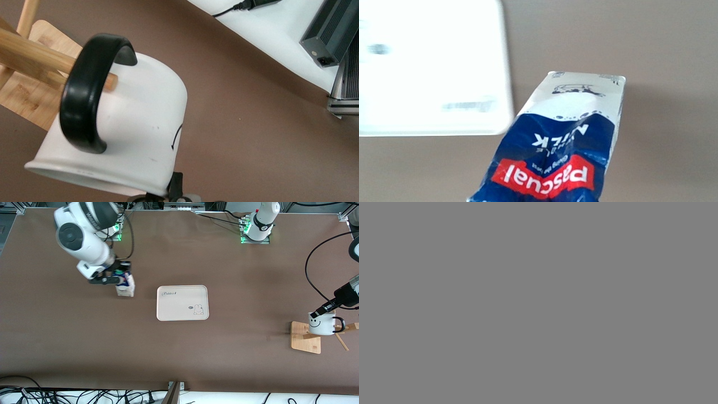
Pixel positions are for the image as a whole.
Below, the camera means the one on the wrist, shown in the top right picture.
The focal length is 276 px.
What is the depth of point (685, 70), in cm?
39.7
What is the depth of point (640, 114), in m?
0.427
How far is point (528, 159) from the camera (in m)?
0.146
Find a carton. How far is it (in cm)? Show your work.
Location: (554, 199)
Edge pixels: (482, 181), (599, 196)
Apparent span = √((599 − 482)² + (196 − 181)²) = 118 px
Actual span ≈ 5.5 cm
Depth = focal length × actual span ÷ apparent span = 276 × 5.5 ÷ 118 = 12.9 cm
